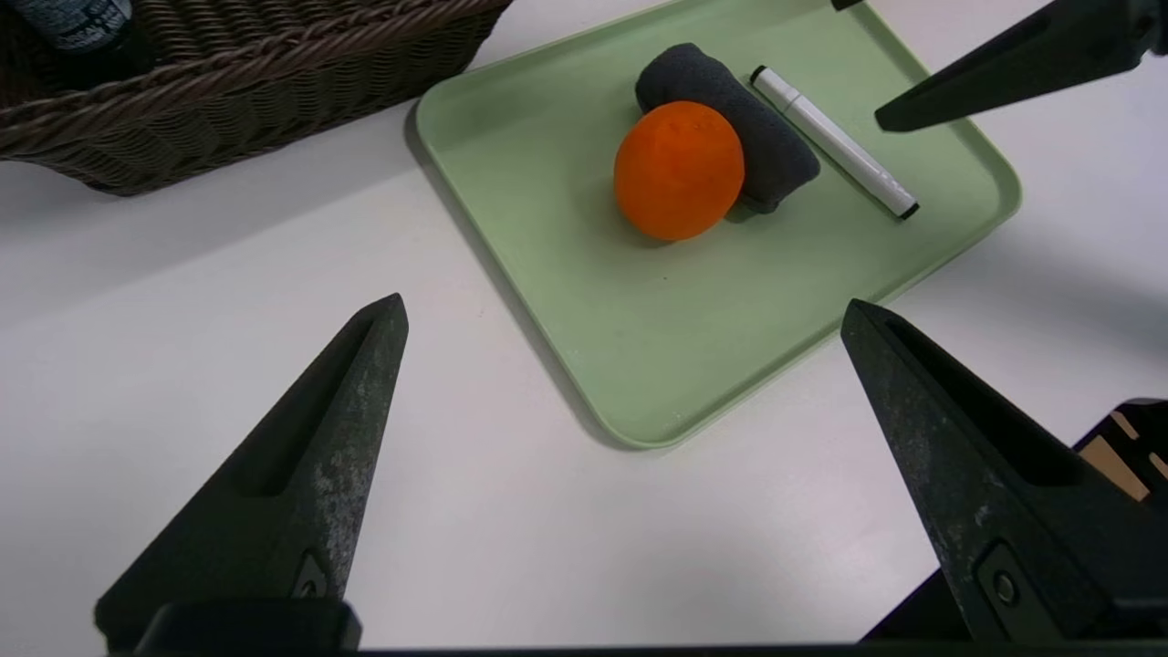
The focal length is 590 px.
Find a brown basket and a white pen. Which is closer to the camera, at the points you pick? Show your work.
Brown basket: at (286, 67), depth ≈ 26.6 cm
White pen: at (817, 126), depth ≈ 41.4 cm
Comparison: 26.6 < 41.4
Closer to the camera: brown basket
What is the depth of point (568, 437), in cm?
32.4
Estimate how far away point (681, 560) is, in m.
0.312
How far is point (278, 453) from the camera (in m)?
0.081
